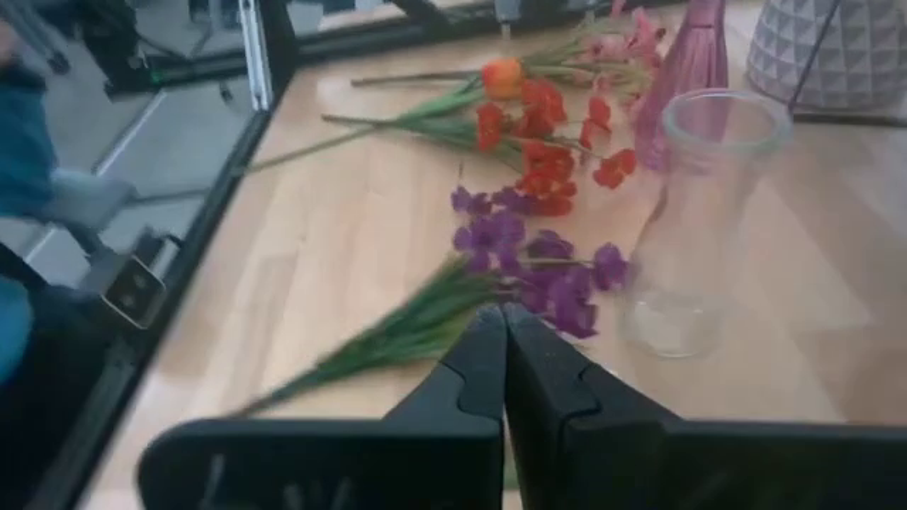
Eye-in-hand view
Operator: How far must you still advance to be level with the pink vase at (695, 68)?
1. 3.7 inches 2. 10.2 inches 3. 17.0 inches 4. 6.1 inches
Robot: 2
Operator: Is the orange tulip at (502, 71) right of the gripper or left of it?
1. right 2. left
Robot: 1
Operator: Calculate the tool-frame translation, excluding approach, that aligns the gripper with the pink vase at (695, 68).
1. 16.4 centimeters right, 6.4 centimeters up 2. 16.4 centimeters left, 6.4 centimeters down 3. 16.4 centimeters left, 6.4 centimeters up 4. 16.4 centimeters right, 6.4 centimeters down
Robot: 1
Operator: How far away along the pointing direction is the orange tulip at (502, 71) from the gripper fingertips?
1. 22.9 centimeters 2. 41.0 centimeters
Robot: 2
